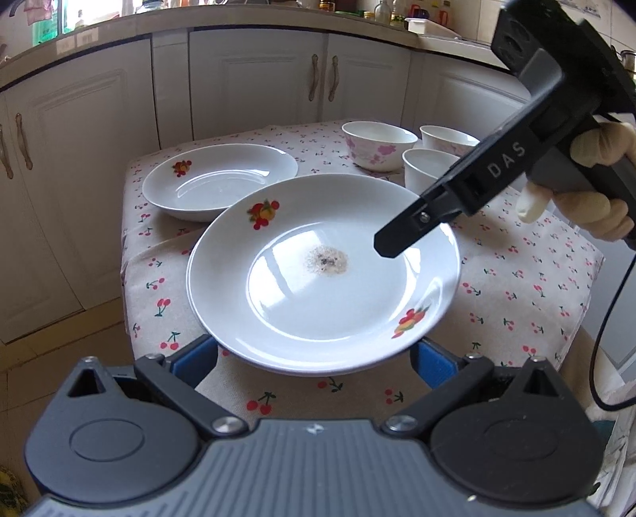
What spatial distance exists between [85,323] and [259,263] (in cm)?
87.1

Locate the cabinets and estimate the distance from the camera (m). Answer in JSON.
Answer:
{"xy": [258, 79], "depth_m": 0.633}

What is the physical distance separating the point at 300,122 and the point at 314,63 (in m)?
0.18

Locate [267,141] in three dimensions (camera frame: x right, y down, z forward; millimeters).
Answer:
(-83, -218, 477)

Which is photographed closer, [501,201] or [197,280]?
[197,280]

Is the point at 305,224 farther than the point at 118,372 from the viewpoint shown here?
Yes

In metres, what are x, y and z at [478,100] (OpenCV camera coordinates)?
(0.501, -0.512, 0.699)

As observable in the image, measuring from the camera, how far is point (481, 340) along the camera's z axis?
0.19 meters

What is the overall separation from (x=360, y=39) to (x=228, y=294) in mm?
877

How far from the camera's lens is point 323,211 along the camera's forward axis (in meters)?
0.24

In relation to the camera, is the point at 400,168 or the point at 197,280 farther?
the point at 400,168

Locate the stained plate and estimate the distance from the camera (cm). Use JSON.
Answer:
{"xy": [323, 275], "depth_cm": 20.5}

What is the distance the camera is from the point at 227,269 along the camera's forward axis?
0.20m

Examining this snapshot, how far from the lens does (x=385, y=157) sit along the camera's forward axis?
1.197ft

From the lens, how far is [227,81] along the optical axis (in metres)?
0.59

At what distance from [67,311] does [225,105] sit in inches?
29.69

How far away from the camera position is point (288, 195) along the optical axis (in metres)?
0.24

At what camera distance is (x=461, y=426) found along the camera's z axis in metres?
0.06

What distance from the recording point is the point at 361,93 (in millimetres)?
817
